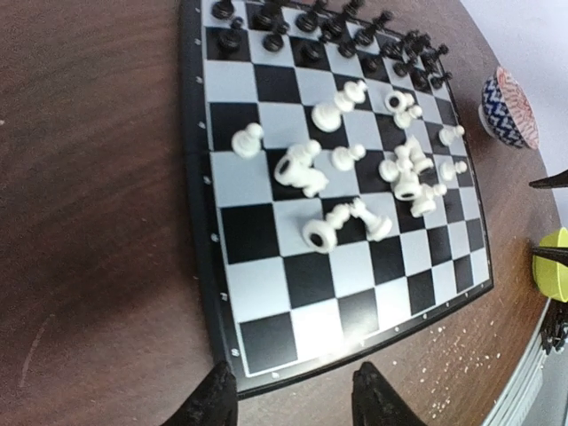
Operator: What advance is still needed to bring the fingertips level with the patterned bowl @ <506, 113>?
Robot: ~23.7 cm.
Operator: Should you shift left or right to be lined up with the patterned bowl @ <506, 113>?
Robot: Right.
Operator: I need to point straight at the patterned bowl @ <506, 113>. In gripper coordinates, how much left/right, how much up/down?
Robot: Right by 24.5 cm; up by 9.0 cm.
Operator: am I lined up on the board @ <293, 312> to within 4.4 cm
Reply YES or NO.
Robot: YES.
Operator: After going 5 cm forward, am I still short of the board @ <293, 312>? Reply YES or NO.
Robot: YES.
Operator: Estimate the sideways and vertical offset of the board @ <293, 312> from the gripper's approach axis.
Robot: Left by 0.1 cm; down by 3.0 cm.
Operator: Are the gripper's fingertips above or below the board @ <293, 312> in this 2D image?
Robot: Below.
